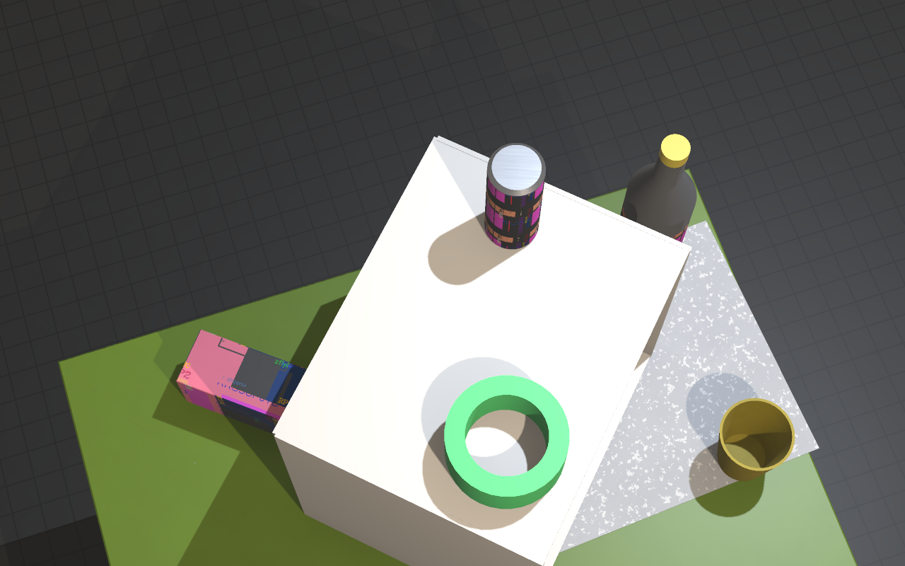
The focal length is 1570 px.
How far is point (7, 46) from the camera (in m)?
2.676
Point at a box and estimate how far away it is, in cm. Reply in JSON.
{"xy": [238, 380], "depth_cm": 174.2}
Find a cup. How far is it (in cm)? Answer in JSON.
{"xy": [754, 439], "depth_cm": 179.4}
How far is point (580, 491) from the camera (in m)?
1.771
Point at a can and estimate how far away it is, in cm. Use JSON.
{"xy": [514, 195], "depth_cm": 141.0}
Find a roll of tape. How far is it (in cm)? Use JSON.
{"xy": [519, 401], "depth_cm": 144.1}
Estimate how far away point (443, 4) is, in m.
2.705
